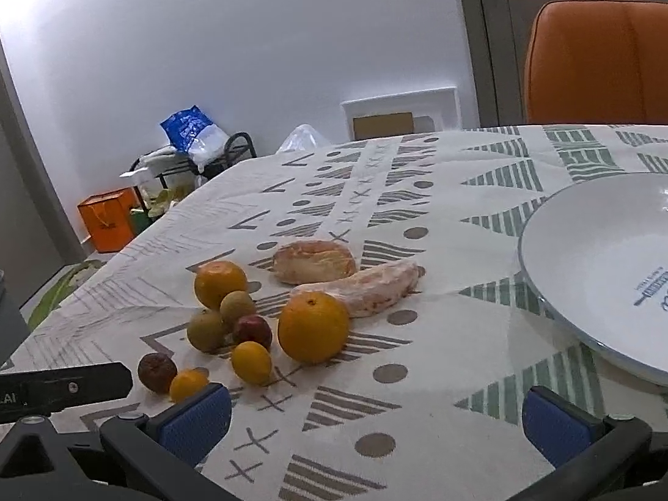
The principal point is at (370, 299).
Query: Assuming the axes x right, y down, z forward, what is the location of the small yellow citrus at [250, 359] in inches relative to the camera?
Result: (-2.7, 1.8, 9.8)
